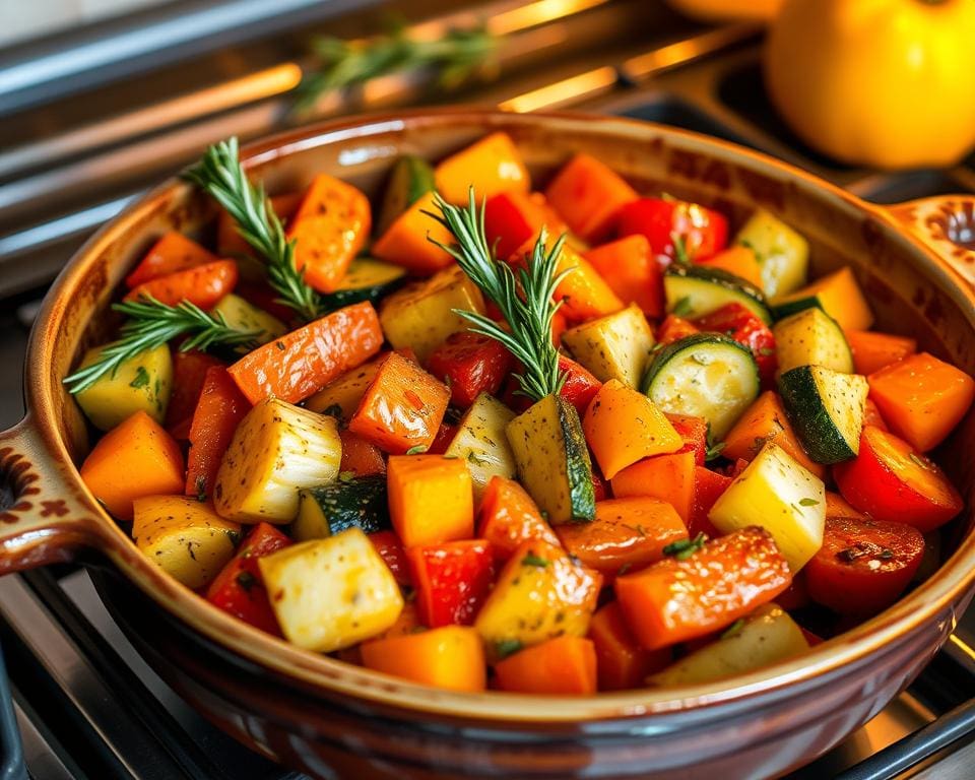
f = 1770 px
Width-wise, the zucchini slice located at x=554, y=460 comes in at 0.8 inches.
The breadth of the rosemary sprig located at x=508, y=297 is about 1.4 inches.
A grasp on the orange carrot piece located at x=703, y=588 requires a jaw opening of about 0.8 inches.
